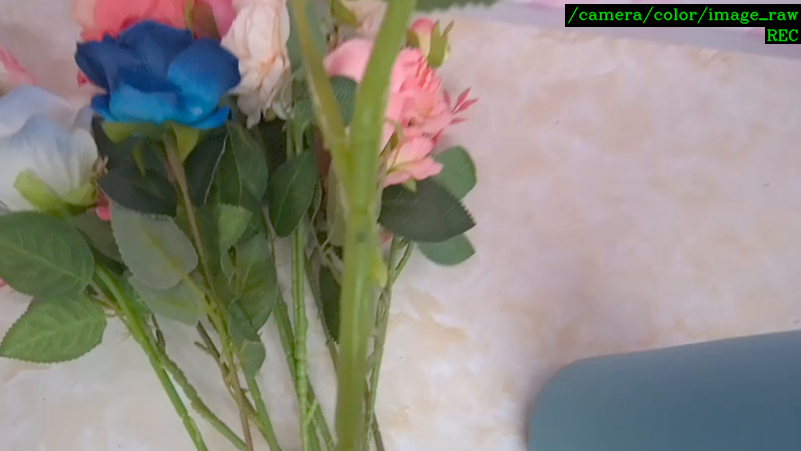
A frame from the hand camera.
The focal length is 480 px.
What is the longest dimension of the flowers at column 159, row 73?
76 mm

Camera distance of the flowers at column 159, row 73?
223 mm

